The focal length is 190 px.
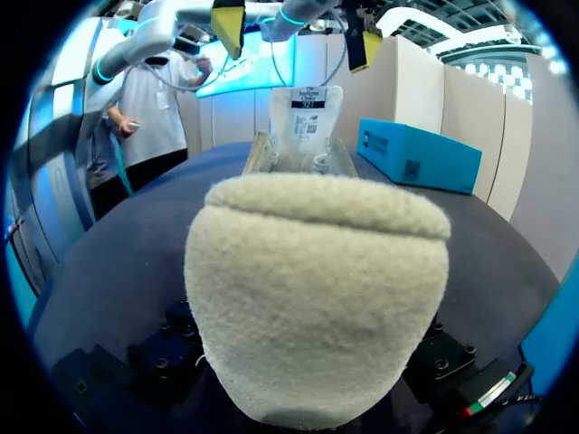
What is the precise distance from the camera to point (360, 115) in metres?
1.55

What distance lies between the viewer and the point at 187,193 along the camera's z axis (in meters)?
0.32

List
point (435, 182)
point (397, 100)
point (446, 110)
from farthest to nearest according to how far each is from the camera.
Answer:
point (446, 110) → point (397, 100) → point (435, 182)

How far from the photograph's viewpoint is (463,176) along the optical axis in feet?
1.23

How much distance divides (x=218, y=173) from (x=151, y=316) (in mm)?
384

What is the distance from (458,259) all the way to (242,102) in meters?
2.06

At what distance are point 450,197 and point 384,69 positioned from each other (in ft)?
5.26

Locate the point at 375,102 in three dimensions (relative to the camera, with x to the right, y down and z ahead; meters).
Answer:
(0.675, -1.100, 1.404)

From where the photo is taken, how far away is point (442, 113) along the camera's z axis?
4.768 feet

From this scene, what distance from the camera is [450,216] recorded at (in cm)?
27.7

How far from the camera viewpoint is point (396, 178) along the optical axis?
40.0 centimetres

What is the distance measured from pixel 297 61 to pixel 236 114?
0.84 meters

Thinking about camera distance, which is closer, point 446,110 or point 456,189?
point 456,189

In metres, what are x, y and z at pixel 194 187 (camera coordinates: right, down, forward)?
(-0.222, -0.072, 0.346)

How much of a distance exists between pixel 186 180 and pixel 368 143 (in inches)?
21.41

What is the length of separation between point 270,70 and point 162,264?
70.80 inches

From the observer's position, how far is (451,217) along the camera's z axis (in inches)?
10.82

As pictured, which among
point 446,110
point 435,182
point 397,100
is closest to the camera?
point 435,182

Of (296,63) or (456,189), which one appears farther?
(296,63)

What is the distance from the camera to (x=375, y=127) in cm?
48.9

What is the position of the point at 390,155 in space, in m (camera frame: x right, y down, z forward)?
(0.217, -0.167, 0.414)

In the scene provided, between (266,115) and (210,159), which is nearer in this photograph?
(210,159)

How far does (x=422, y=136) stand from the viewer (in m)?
0.33
